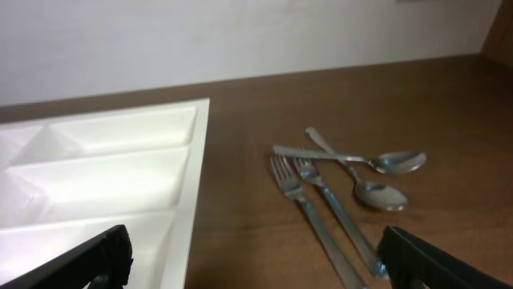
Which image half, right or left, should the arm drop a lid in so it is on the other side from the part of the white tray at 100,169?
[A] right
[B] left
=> A
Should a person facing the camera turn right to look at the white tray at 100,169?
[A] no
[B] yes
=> B
